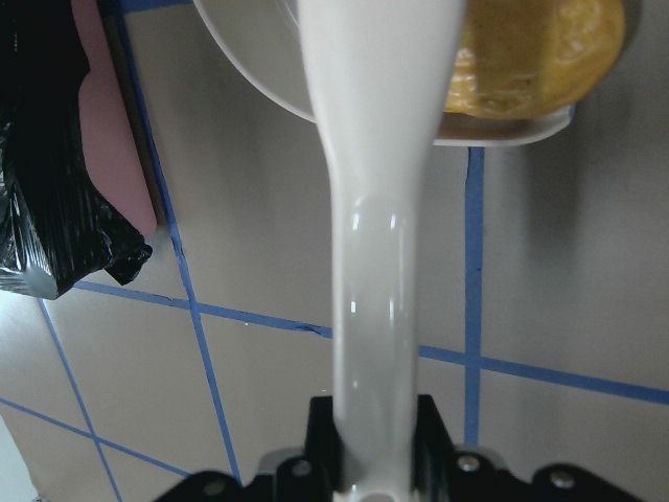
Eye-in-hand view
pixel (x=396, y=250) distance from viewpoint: 12.2 centimetres
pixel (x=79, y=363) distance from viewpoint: 53.5 centimetres
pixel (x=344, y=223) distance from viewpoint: 12.3 centimetres
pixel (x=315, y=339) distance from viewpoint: 35.9 centimetres
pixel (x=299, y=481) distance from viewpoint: 10.7 centimetres
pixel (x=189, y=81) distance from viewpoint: 30.9 centimetres
